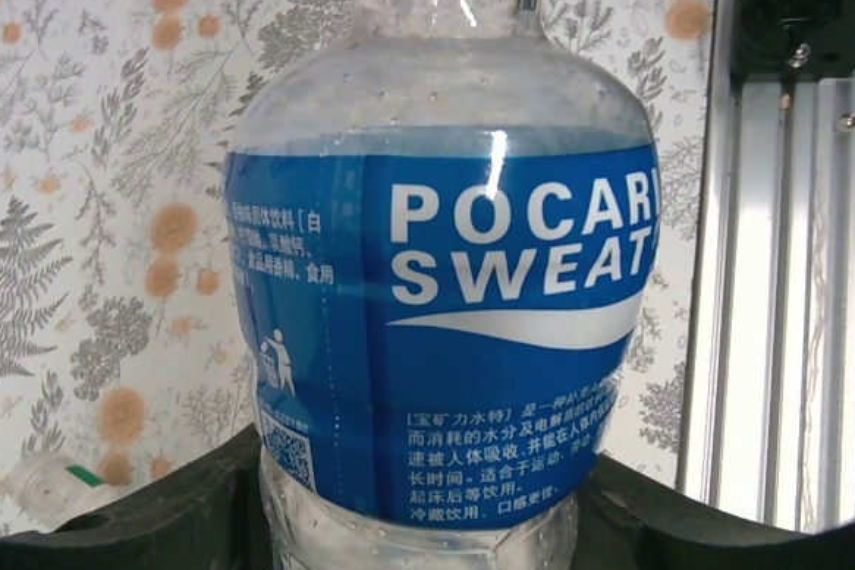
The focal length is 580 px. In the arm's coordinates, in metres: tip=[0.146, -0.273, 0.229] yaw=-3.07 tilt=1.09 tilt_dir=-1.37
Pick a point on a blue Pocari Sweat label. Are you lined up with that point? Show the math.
Blue Pocari Sweat label: at (437, 306)
Spot straight below the gripper: (412, 416)
Gap right in the image ~ 0.023 m
Gap up in the image ~ 0.005 m
Image right, in the arm's axes = (cos(yaw), sin(yaw)) = (cos(-3.07), sin(-3.07)) = (-0.997, -0.072)
Image up, in the arm's axes = (-sin(yaw), cos(yaw)) = (0.072, -0.997)
Move = gap right * image right + gap up * image up = 0.023 * (-0.997, -0.072) + 0.005 * (0.072, -0.997) = (-0.023, -0.007) m
New position = tip + move = (0.146, -0.273) + (-0.023, -0.007) = (0.123, -0.280) m
Distance to move = sqrt((-0.023)**2 + (-0.007)**2) = 0.024 m
Lined up (within 0.02 m)? 0.024 >= 0.02, so no
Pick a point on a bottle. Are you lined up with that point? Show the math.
Bottle: at (50, 488)
Spot straight below the gripper: (412, 416)
Gap right in the image ~ -0.277 m
Gap up in the image ~ -0.030 m
Image right, in the arm's axes = (cos(yaw), sin(yaw)) = (cos(-3.07), sin(-3.07)) = (-0.997, -0.072)
Image up, in the arm's axes = (-sin(yaw), cos(yaw)) = (0.072, -0.997)
Move = gap right * image right + gap up * image up = -0.277 * (-0.997, -0.072) + (-0.030) * (0.072, -0.997) = (0.274, 0.050) m
New position = tip + move = (0.146, -0.273) + (0.274, 0.050) = (0.420, -0.223) m
Distance to move = sqrt(0.274**2 + 0.050**2) = 0.279 m
Lined up (within 0.02 m)? 0.279 >= 0.02, so no
